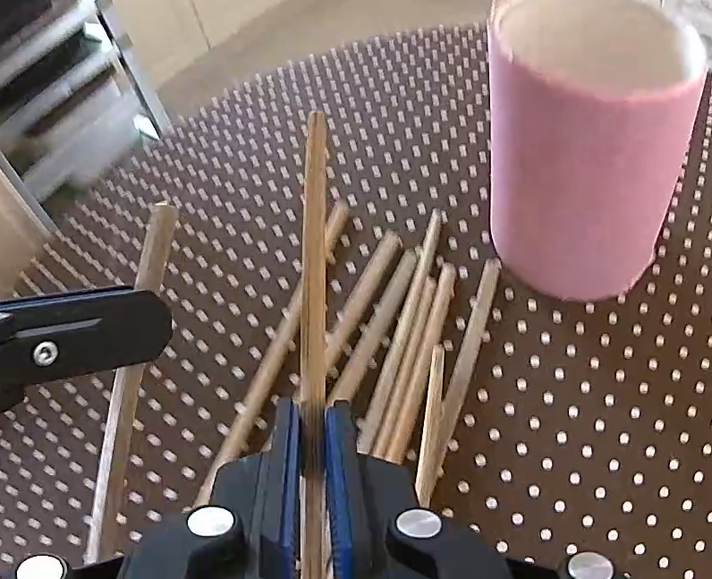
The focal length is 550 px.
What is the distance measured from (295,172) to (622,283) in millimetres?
177

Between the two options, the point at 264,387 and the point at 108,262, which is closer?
the point at 264,387

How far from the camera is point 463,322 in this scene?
0.749 ft

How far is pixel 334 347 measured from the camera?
0.226m

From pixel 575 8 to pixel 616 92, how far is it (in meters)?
0.055

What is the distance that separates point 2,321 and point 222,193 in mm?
213

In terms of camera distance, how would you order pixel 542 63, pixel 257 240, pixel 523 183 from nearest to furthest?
1. pixel 542 63
2. pixel 523 183
3. pixel 257 240

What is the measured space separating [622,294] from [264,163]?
0.202m

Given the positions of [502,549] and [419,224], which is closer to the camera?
[502,549]

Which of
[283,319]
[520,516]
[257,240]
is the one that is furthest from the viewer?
[257,240]

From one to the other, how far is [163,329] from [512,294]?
15.3 centimetres

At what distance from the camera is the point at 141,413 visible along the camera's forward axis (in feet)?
0.731

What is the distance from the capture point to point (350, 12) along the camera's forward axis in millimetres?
1743

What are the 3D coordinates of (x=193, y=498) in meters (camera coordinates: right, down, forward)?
(-0.061, 0.081, 0.197)

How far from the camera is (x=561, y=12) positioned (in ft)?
0.568

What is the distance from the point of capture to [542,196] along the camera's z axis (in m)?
0.197

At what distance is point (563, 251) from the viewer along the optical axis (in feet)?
0.685

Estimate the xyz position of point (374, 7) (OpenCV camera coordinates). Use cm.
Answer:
(7.9, -96.9, 174.0)

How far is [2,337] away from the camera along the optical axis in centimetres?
9.0

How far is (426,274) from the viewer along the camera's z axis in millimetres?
242

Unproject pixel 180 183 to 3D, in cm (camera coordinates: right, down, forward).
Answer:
(-10.2, -6.2, 30.7)

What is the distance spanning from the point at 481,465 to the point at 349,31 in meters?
1.716

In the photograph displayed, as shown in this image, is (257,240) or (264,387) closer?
(264,387)
